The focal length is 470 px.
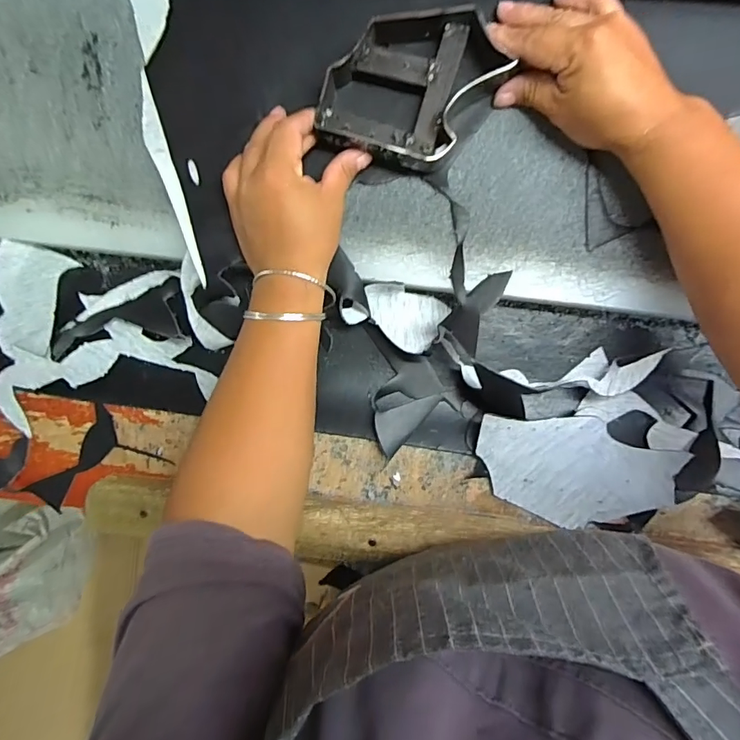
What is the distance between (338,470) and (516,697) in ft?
0.79

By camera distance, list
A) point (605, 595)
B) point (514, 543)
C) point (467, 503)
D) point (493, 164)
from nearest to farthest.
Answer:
point (605, 595)
point (514, 543)
point (493, 164)
point (467, 503)

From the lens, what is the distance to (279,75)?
37.9cm

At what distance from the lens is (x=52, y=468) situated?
17.29 inches

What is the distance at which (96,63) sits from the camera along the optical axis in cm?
39.4

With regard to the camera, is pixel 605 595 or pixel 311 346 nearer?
pixel 605 595

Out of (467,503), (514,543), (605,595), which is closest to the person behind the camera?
(605,595)

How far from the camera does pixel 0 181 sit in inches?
15.82

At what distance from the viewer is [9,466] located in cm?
43.7

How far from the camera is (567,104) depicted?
0.33 m

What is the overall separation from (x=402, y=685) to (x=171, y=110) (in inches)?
17.41

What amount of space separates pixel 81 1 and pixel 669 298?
1.760ft

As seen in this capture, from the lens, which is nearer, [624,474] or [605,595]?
[605,595]

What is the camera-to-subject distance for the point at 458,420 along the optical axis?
0.42m

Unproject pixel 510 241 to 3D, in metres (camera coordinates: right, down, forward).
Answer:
(0.114, -0.105, 0.384)

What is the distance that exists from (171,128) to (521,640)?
17.24 inches

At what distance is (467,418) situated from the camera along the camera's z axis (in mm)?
421

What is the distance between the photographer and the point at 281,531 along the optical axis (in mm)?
324

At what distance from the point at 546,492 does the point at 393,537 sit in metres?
0.14

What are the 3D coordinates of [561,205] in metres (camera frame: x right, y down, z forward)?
(0.155, -0.133, 0.380)

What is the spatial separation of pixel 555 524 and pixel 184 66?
496 millimetres

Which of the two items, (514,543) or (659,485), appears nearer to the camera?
(514,543)

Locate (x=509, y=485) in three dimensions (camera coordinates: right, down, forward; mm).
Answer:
(121, 100, 408)
